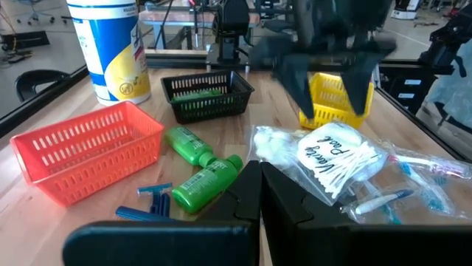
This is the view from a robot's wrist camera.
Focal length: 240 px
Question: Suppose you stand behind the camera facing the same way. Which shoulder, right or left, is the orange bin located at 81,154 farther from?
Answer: Right.

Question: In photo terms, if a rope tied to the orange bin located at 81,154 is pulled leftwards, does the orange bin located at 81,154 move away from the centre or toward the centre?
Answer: Away from the centre.

